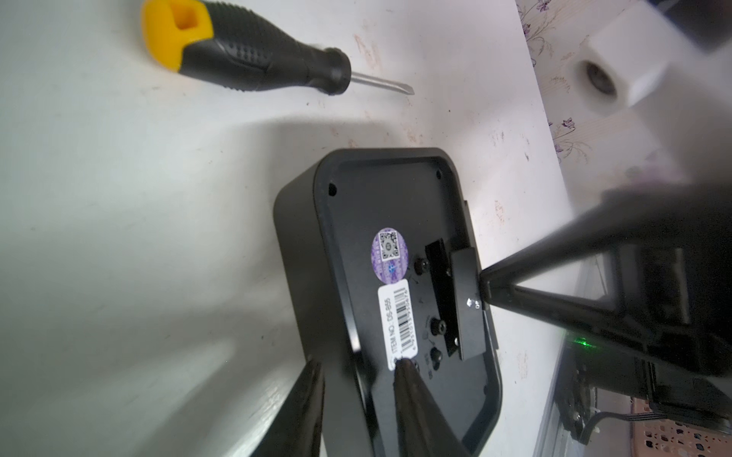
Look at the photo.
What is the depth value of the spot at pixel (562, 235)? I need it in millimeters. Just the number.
118
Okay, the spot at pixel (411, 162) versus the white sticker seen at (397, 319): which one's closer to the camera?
white sticker seen at (397, 319)
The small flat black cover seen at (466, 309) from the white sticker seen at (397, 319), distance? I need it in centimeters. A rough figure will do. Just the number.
5
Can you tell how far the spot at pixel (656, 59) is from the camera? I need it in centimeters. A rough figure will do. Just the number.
9
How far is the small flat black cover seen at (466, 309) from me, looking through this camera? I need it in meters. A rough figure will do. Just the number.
0.13
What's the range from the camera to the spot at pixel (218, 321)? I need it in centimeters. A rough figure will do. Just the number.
10
